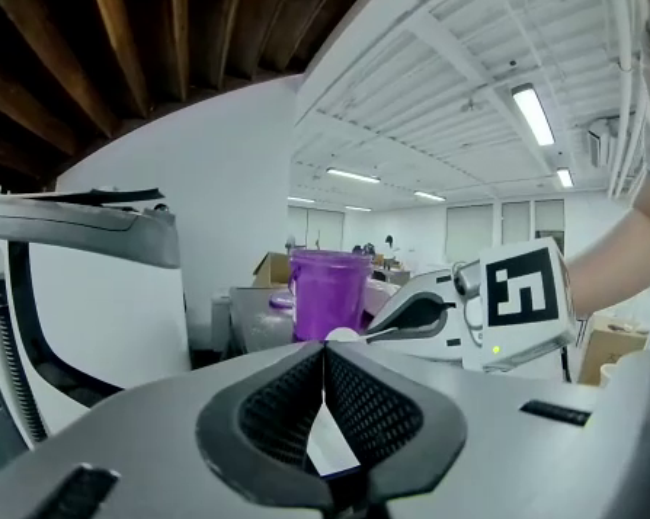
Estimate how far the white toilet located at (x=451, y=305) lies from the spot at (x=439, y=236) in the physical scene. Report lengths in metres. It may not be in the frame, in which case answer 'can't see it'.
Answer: can't see it
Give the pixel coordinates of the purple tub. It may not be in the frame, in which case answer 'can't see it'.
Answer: (x=327, y=291)
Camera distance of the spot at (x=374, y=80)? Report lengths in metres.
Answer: 1.75 metres
